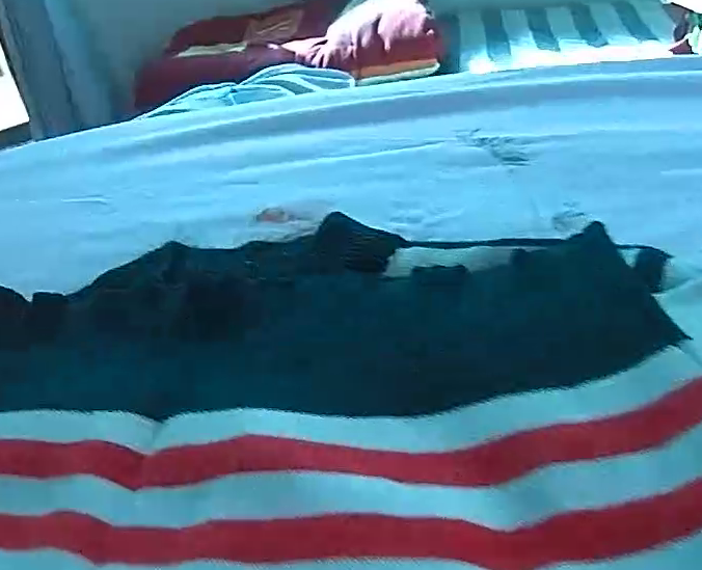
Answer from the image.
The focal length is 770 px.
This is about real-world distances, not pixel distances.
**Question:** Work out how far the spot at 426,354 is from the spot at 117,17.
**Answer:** 78.2 inches

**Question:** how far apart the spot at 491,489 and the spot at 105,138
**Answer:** 20.6 inches

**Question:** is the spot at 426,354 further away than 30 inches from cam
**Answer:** no

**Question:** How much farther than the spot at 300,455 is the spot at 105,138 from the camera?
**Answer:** 15.6 inches

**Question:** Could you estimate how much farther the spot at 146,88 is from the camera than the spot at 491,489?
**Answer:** 52.7 inches

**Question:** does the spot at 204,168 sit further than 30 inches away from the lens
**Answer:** no

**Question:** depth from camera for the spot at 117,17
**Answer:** 78.6 inches

